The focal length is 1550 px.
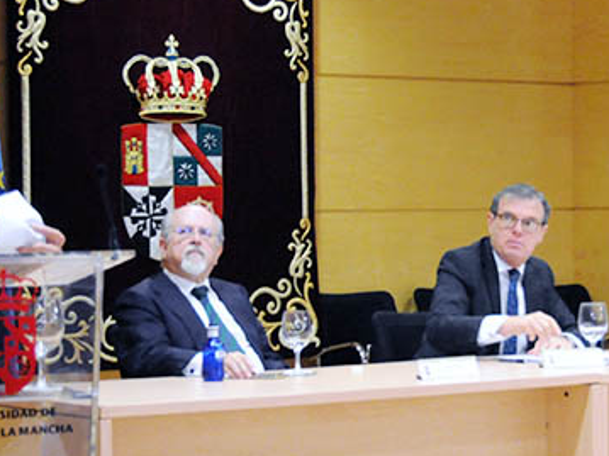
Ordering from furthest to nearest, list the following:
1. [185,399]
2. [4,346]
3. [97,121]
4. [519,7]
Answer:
1. [519,7]
2. [97,121]
3. [185,399]
4. [4,346]

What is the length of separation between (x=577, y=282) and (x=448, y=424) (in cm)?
362

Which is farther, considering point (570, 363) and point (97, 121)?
point (97, 121)

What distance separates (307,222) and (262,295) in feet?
1.29

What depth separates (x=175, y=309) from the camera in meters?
4.39

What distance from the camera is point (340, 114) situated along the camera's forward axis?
694 cm

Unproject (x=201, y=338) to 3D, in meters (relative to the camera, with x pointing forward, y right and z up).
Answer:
(4.40, -0.29, -0.31)

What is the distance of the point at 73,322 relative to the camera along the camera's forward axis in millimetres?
2511

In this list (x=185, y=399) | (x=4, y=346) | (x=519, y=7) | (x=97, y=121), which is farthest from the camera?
(x=519, y=7)

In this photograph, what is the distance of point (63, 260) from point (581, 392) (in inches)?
79.8

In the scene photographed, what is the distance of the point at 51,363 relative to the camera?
2.53m

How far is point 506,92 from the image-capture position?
738 cm

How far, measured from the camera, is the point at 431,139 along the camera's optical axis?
7192 millimetres

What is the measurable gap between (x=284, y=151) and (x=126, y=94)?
0.76 meters

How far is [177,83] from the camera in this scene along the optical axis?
630 cm

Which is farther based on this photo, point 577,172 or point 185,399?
point 577,172

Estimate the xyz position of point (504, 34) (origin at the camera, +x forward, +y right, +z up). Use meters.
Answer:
(7.37, 0.95, 0.92)

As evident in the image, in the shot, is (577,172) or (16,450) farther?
(577,172)

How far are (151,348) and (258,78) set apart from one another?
2.53 metres

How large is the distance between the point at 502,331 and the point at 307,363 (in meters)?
2.19

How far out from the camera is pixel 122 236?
20.4 feet

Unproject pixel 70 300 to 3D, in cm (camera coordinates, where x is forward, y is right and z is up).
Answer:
(254, -38, -12)

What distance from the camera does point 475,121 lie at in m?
7.30
